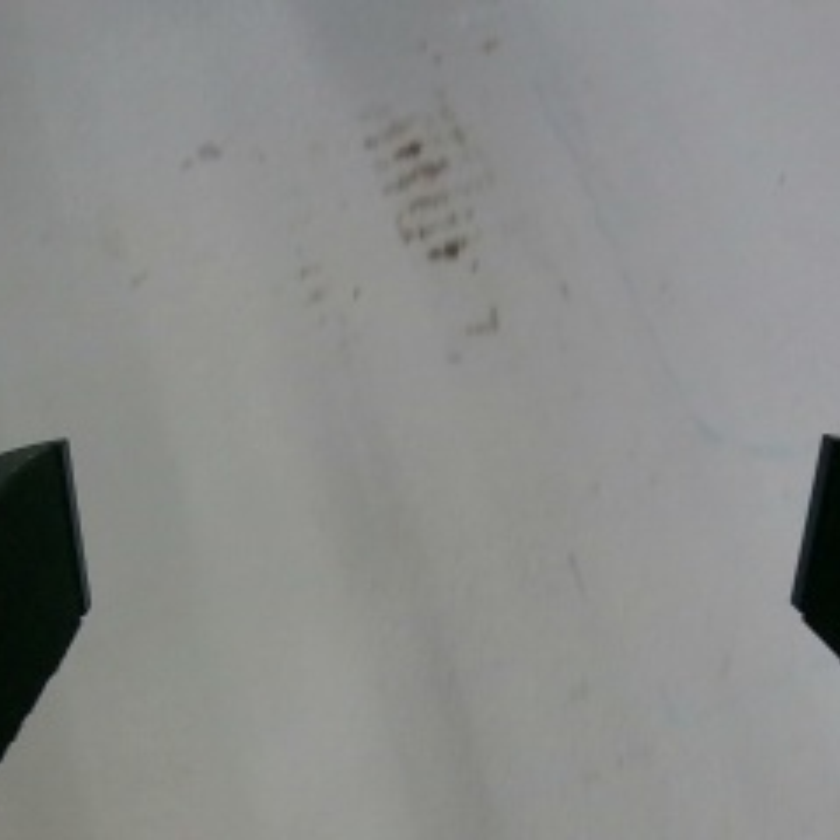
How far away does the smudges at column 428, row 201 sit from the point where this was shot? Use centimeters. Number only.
30.0
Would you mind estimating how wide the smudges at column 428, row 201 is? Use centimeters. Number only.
4.1
